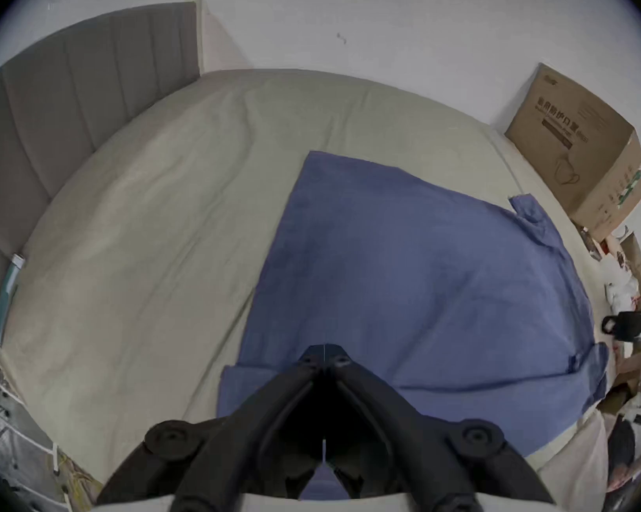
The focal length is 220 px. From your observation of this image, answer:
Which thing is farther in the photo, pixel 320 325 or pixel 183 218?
pixel 183 218

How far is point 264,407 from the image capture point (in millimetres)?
59

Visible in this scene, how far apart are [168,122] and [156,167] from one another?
0.651ft

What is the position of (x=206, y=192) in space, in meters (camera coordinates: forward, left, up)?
(0.250, 0.143, 0.080)

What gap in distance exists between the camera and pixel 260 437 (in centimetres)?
4.7

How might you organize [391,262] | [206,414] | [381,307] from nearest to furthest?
[206,414] → [381,307] → [391,262]

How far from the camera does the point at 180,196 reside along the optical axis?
24.2cm

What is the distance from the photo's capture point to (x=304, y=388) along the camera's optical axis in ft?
0.241

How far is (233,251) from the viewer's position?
210 millimetres

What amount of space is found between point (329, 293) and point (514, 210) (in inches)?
17.18

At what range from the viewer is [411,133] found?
0.431 metres

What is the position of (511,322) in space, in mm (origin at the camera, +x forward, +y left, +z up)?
(204, -239, -84)

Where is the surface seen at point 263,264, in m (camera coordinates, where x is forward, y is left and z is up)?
(0.207, 0.054, -0.008)

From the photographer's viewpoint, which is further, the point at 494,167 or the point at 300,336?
the point at 494,167

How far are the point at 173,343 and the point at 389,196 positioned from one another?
0.978ft

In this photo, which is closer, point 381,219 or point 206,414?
point 206,414

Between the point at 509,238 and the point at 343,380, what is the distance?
14.98 inches

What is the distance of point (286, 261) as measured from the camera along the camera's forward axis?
0.212 meters

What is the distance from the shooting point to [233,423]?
0.050 metres

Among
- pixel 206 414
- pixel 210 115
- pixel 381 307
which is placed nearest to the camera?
pixel 206 414

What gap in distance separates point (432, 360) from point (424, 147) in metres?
0.413

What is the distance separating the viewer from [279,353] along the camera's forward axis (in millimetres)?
165

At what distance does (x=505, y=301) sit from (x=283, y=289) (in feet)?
0.890
